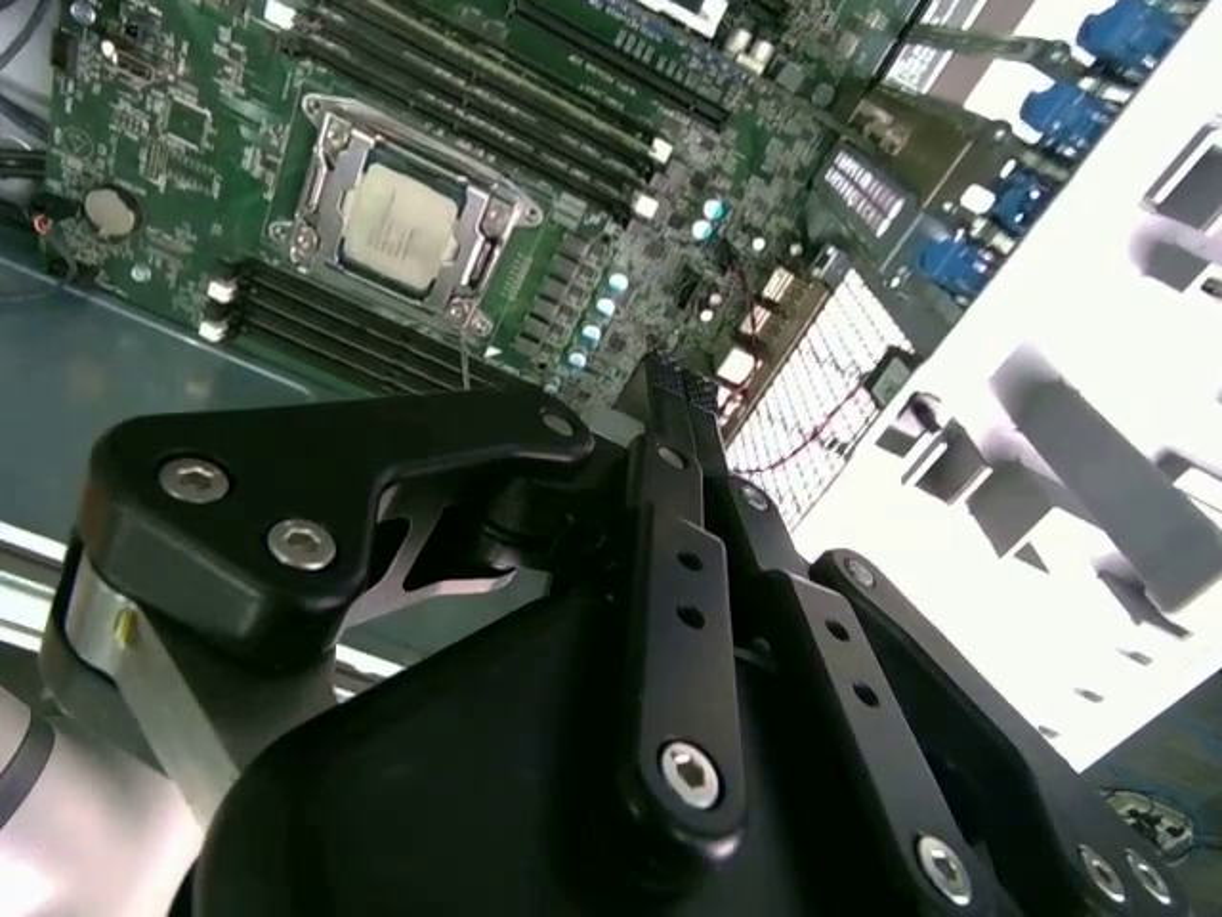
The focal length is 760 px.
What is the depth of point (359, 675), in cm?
24.0
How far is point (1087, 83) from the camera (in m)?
0.181
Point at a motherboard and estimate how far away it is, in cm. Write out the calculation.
Location: (384, 195)
Edge pixels: (58, 203), (808, 203)
Apparent span = 808 - 58 = 750 px
Actual span ≈ 31.5 cm
Depth = focal length * actual span / apparent span = 760 * 31.5 / 750 = 31.9 cm
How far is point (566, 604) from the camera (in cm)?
8.7
